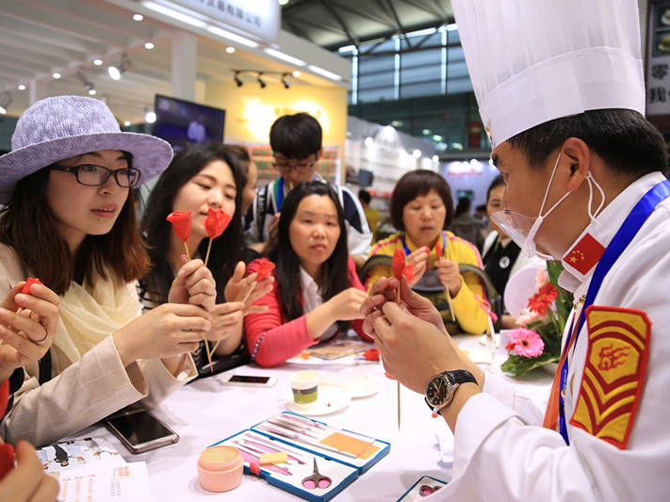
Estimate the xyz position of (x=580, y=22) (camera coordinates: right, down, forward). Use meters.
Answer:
(0.57, -0.53, 1.11)

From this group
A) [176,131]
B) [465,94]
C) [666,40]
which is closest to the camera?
[666,40]

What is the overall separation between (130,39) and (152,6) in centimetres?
211

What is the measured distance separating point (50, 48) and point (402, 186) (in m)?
7.53

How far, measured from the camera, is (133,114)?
14.1 metres

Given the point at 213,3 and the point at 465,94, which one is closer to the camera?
the point at 213,3

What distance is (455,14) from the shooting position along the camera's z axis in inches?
55.7

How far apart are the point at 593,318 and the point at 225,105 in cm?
820

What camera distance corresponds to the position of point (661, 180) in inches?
40.3

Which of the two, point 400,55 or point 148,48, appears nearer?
point 148,48

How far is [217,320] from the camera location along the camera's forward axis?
76.0 inches

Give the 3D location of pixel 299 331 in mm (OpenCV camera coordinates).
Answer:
(-173, 393, 2320)

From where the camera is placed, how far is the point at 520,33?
46.5 inches

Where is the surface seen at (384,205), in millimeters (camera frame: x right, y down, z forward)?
(1192, -1099, 11625)

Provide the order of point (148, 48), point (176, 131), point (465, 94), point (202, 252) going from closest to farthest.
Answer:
point (202, 252), point (176, 131), point (148, 48), point (465, 94)

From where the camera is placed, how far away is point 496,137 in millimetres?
1227

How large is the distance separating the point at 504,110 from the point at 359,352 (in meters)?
1.70

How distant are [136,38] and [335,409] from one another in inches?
256

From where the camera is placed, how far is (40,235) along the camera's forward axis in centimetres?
157

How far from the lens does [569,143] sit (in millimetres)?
1028

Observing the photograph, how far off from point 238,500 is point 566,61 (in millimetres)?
1336

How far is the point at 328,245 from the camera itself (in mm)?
2832

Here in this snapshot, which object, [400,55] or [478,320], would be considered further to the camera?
[400,55]
